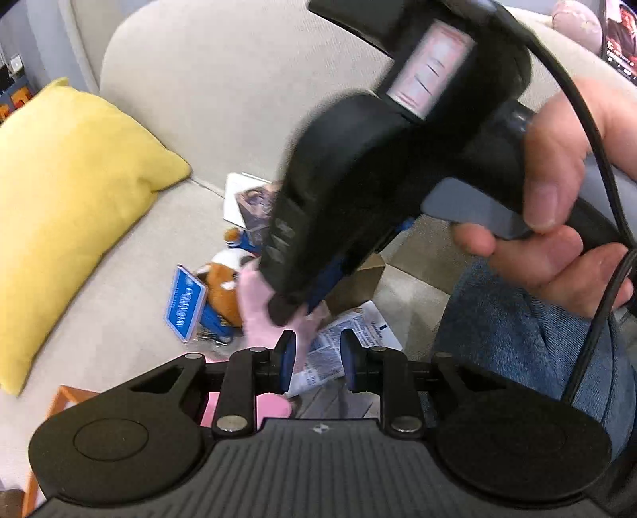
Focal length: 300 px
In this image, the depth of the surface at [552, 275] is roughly 8 cm.
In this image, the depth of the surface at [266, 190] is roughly 25 cm.
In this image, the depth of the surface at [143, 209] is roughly 30 cm.
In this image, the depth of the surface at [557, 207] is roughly 6 cm.
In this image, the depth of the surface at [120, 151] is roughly 27 cm.
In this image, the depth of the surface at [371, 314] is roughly 27 cm.
